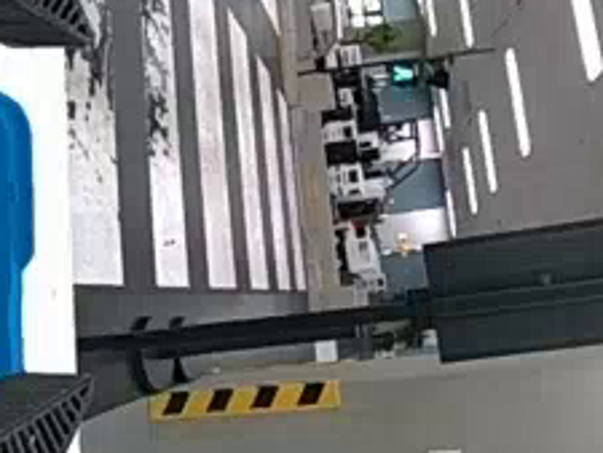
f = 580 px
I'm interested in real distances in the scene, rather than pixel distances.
(1) Give me the direct distance from pixel x=196, y=379 to pixel x=245, y=103.
Solution: around 8.2 ft
(2) How far from pixel x=124, y=81 is pixel x=253, y=167?
Solution: around 7.2 ft
(3) Pixel x=124, y=81 nearer to the lens than pixel x=245, y=103?
Solution: yes
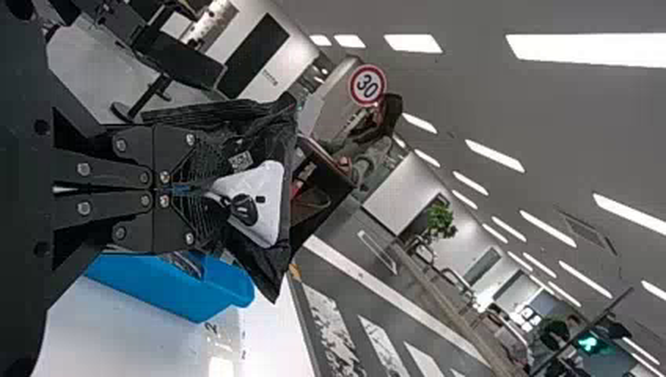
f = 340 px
(4) Give me the direct distance from pixel x=396, y=209 to pixel x=52, y=327.
Solution: around 21.4 ft
(5) How far from pixel x=636, y=131 is pixel x=316, y=200?
Solution: around 8.6 ft
(6) Pixel x=399, y=335 nearer to the lens than pixel x=396, y=209?
Solution: yes
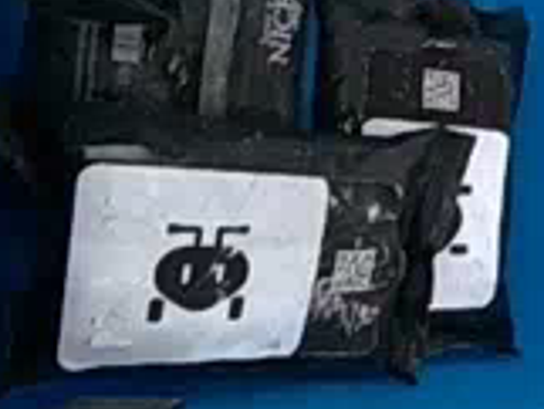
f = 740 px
(7) Give me the direct distance from pixel x=184, y=119 to pixel x=444, y=211.
Solution: around 0.3 ft
(8) How far from pixel x=278, y=174 is pixel x=488, y=258?
Solution: around 0.3 ft
(9) Pixel x=508, y=103 nearer to the lens than pixel x=194, y=25?
Solution: no
